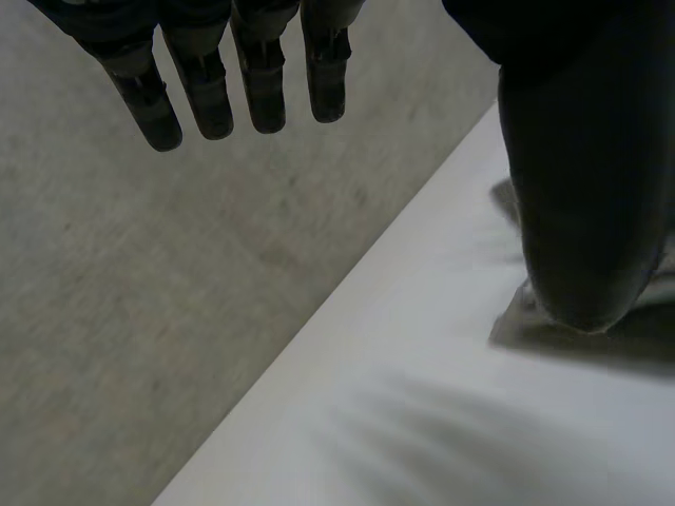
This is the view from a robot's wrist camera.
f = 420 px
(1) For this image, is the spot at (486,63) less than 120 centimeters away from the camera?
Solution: yes
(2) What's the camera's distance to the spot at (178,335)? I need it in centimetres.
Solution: 55.6
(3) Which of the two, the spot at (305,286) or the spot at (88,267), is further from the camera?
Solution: spot at (305,286)
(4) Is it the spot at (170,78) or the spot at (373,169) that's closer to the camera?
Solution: spot at (170,78)
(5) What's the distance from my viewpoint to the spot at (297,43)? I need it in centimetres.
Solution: 68.3
